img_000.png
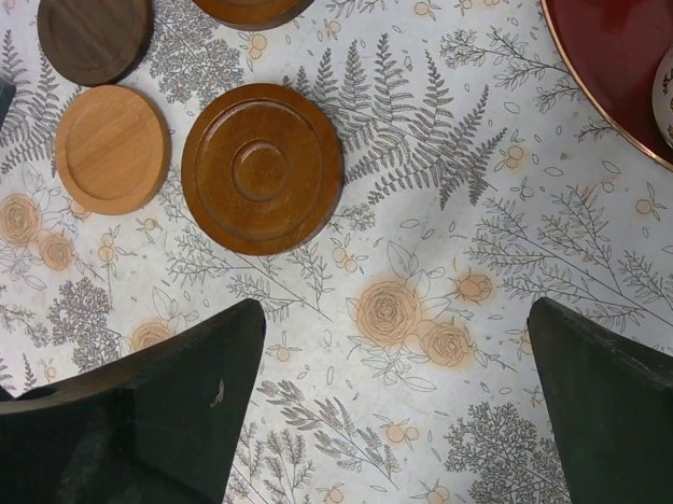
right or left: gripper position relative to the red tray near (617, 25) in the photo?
Left.
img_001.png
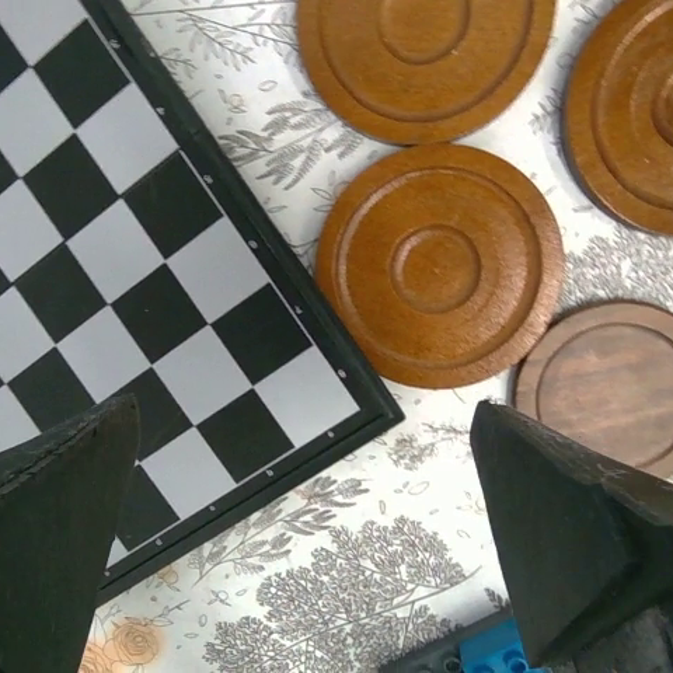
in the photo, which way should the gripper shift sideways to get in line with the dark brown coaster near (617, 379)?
Right.
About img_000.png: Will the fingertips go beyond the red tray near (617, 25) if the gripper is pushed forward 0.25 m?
Yes.
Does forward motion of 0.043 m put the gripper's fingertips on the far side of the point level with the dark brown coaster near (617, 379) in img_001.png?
No.
